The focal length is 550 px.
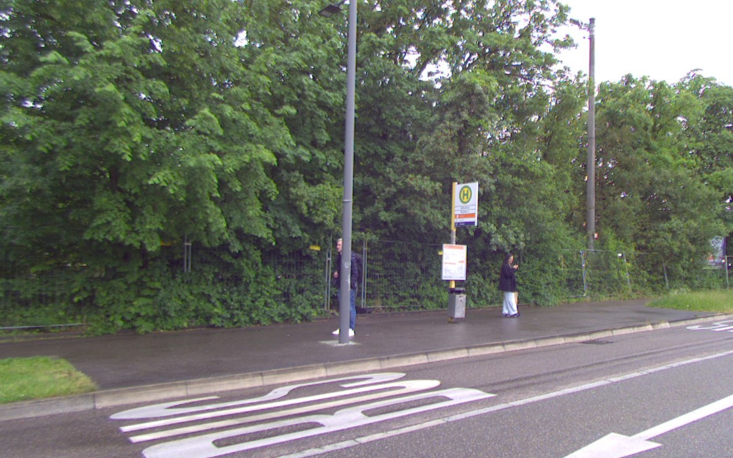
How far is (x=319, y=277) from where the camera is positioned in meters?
14.4

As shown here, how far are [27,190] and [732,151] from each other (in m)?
37.5

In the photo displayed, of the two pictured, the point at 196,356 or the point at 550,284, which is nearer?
the point at 196,356

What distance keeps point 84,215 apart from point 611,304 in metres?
15.8

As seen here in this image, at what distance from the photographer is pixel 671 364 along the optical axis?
8396 mm

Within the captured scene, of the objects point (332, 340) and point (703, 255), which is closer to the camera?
point (332, 340)

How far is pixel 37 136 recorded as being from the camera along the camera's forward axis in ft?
30.1

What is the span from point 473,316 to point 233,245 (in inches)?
253

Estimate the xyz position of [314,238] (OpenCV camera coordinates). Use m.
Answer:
(-1.25, 0.23, 13.92)

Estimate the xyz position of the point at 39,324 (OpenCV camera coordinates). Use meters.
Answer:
(-5.93, 1.71, 10.75)

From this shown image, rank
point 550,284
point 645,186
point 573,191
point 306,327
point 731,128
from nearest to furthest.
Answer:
point 306,327 → point 550,284 → point 573,191 → point 645,186 → point 731,128

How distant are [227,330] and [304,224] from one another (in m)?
3.26

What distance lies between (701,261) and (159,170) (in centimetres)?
2677

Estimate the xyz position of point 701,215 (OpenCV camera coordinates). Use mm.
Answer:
(16859, -708, 26409)

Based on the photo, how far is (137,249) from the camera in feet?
38.9

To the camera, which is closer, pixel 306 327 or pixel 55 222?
pixel 55 222

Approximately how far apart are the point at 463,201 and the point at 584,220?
1584 centimetres

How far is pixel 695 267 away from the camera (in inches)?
1035

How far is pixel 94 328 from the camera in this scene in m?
11.1

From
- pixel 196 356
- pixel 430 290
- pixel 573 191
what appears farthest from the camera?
pixel 573 191

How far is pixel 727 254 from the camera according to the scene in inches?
1214

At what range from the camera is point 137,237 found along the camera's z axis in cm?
1023

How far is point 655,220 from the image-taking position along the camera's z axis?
1030 inches
